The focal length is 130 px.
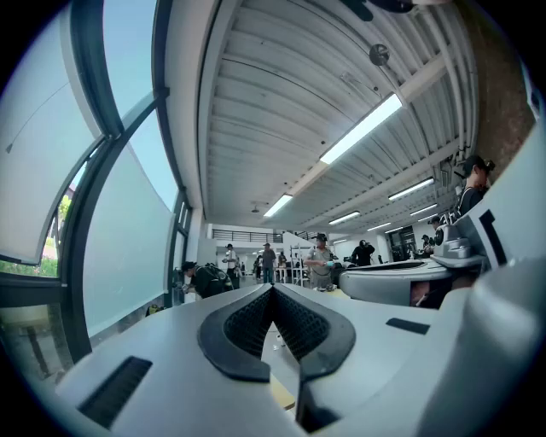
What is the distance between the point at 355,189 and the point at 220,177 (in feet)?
10.170

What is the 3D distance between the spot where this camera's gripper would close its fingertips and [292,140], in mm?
1955

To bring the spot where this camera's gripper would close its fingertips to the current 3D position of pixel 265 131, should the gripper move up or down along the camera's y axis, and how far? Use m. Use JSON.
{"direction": "up", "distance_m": 1.249}

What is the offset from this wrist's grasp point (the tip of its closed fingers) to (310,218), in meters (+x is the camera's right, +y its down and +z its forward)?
(1.456, -0.213, 4.511)

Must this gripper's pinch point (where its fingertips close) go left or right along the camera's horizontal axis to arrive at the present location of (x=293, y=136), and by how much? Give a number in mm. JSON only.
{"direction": "right", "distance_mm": 302}

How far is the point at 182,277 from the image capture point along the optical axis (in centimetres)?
227.8

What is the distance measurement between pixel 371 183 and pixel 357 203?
79.4cm

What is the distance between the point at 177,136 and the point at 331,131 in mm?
1934

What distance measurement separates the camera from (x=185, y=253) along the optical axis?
2463mm

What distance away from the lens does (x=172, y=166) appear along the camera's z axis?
147.4 centimetres

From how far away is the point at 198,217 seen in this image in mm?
2857

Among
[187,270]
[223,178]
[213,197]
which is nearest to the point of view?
[187,270]

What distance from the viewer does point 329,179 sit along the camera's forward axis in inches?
98.66

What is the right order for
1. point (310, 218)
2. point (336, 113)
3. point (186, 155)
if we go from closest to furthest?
point (336, 113) → point (186, 155) → point (310, 218)

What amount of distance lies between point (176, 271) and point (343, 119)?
11.487 feet

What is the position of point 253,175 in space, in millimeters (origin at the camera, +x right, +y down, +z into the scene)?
(-329, -890, 2339)

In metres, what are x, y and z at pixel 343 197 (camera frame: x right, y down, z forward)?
(1.974, -0.681, 3.225)

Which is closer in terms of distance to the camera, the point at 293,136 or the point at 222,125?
the point at 222,125

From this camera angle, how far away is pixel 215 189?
2.715m

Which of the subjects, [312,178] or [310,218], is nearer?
[312,178]

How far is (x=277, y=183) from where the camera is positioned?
8.540ft

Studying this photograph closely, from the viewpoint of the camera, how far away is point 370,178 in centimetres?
238.3

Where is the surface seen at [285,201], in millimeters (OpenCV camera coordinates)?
(289, -437, 2592)

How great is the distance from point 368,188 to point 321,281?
255.1 cm

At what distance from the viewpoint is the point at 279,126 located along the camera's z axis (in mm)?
1417

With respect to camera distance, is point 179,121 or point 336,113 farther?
point 336,113

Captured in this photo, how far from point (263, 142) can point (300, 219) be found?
11.558 ft
